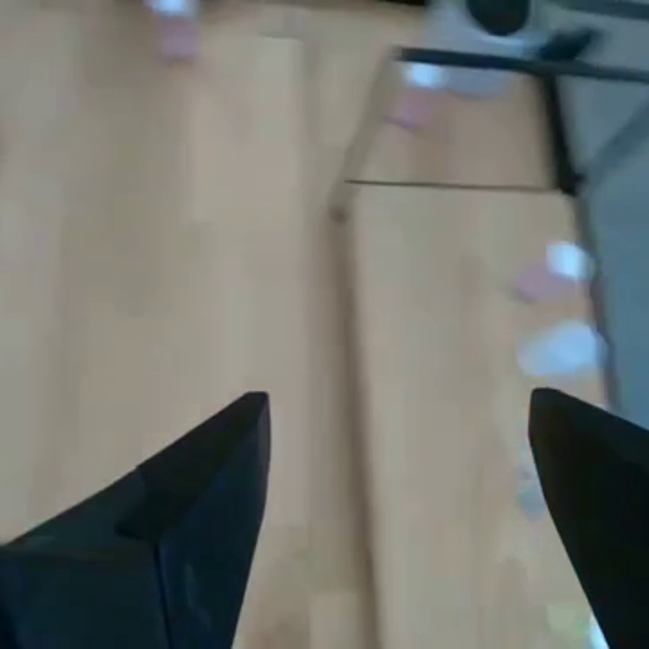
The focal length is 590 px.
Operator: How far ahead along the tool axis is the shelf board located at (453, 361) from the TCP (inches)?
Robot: Around 12.0 in forward.
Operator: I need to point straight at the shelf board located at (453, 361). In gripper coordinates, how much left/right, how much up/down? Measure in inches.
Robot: The gripper should go 3.0 in right and 5.0 in down.
